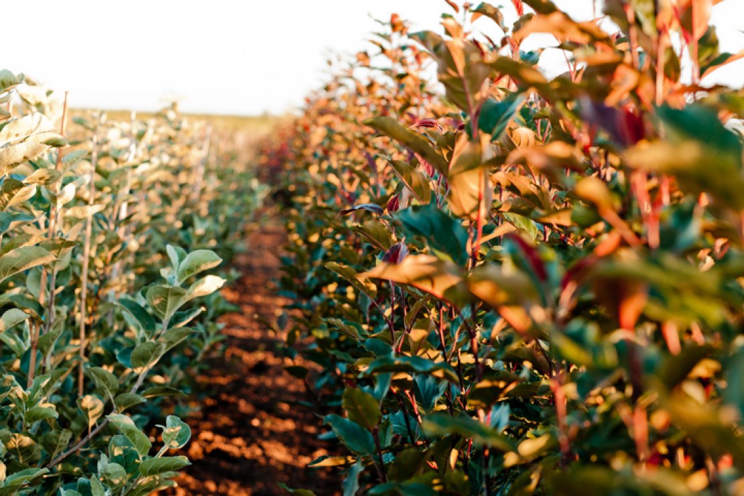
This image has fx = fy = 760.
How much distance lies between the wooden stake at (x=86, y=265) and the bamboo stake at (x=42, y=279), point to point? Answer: 0.12m
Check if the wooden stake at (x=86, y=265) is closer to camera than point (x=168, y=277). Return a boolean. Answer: false
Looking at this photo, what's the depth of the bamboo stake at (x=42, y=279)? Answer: 2.02m
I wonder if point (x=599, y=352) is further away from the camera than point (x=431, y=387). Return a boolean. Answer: false
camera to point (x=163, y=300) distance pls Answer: 1.73m
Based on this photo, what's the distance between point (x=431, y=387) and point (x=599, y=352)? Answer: 0.56m
